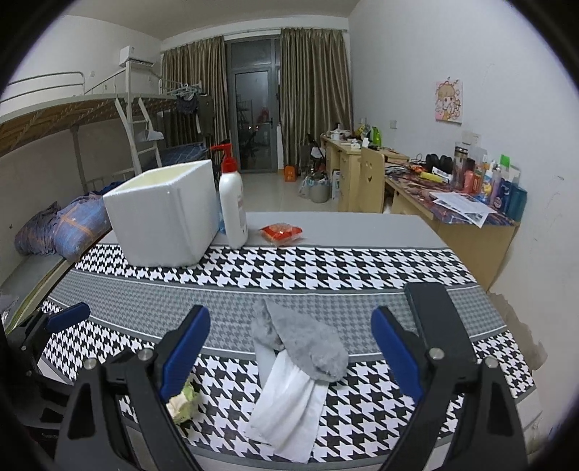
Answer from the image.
Q1. Would the camera flash's light be stronger by the time it reached the red snack packet at pixel (280, 234) than at the cartoon poster?
A1. yes

Q2. The arm sets a ruler down so it separates the red snack packet at pixel (280, 234) from the cartoon poster. Which side of the ruler is the cartoon poster on in the image, left or right?
A2. right

Q3. To push the cartoon poster toward the red snack packet at pixel (280, 234), which side of the cartoon poster does my hand go on, right or left, from the camera's view?
A3. right

Q4. To centre the white square styrofoam box at pixel (163, 216) in the frame, would a left or right pan of the camera help?
A4. left

Q5. If paint floods the photo upward from the bottom, does the cartoon poster stay clear of it longer than the red snack packet at pixel (280, 234)?
A5. yes

